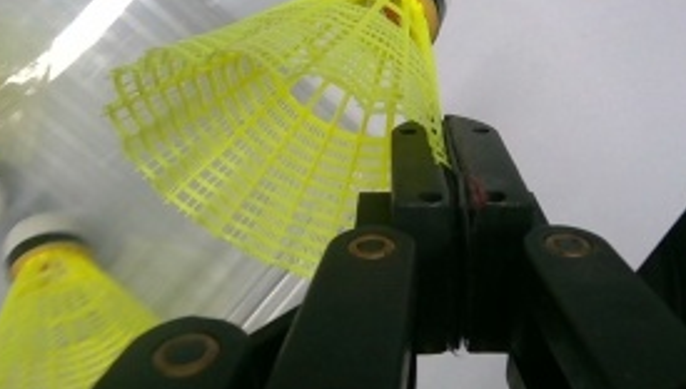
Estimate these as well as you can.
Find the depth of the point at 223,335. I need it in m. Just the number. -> 0.064
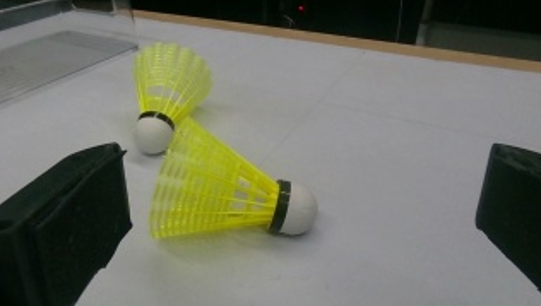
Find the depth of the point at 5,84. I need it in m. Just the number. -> 0.335
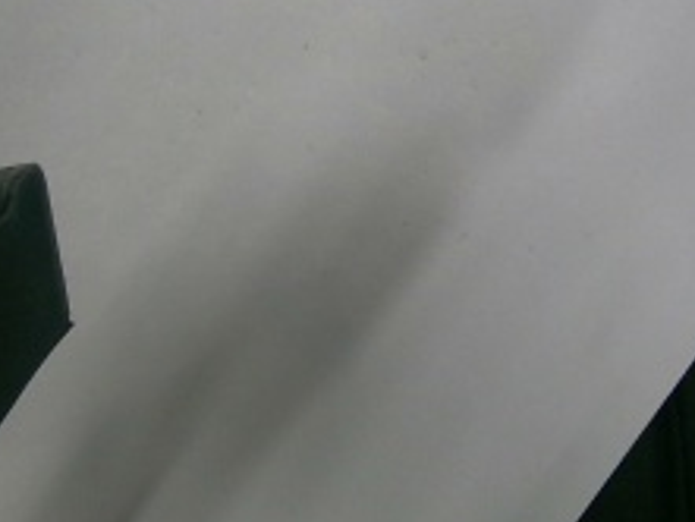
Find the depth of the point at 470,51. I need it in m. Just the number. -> 0.136
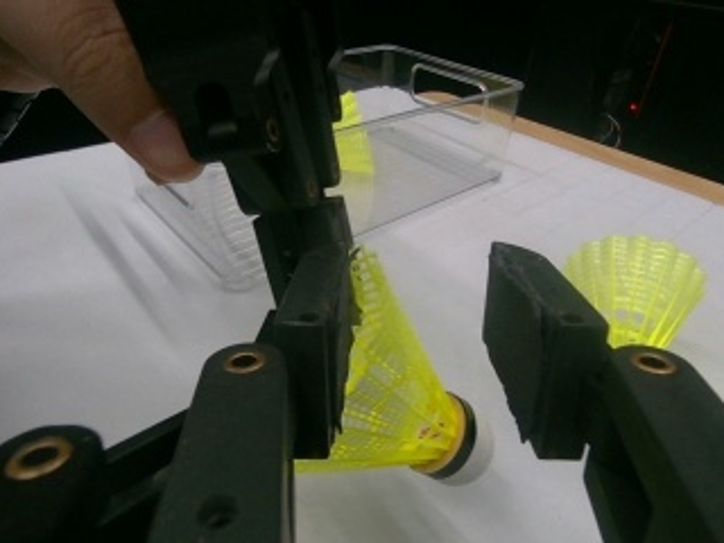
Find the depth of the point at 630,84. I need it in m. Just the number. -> 1.714
